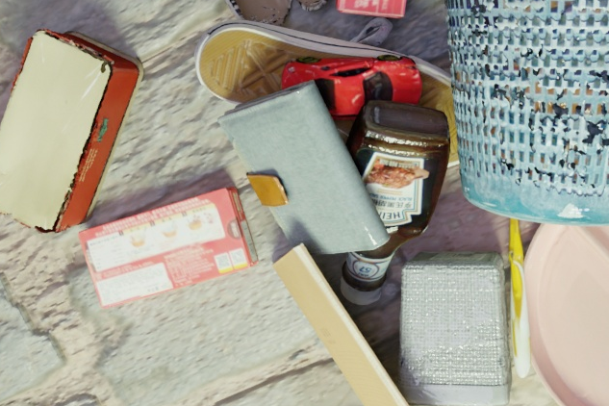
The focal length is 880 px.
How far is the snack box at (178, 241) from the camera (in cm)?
80.0
